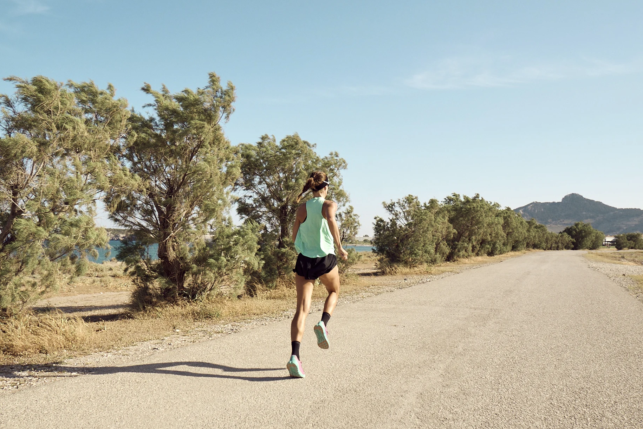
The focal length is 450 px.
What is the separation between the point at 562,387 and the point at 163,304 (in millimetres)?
8402

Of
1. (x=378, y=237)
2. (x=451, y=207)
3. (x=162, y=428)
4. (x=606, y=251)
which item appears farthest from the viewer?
(x=606, y=251)

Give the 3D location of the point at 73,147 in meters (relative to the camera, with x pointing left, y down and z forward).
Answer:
(4.70, -1.27, 8.43)

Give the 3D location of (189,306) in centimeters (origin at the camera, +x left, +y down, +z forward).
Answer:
(290, 203, 984)

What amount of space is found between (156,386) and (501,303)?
9.30 m

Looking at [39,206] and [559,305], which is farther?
[559,305]

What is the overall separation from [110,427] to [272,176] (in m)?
11.7

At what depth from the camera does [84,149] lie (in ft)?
28.3

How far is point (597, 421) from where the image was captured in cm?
378

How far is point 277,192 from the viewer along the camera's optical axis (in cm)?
1484

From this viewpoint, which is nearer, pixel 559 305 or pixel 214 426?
pixel 214 426

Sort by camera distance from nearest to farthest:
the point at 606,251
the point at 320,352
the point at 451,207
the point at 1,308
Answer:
the point at 320,352
the point at 1,308
the point at 451,207
the point at 606,251

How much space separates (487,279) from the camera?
1911 cm

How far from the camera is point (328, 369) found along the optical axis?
5.20 meters

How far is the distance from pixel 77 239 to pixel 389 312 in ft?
20.6

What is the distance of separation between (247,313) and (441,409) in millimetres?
6383

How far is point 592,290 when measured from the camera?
51.0 feet

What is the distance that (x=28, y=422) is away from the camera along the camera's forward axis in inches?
141

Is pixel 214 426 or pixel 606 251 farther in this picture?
pixel 606 251

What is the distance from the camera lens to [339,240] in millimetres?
5091

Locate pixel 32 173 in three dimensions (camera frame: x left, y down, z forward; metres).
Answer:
(5.22, -0.74, 8.03)

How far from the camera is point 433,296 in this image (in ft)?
41.4

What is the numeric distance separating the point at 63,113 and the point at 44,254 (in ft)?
8.52
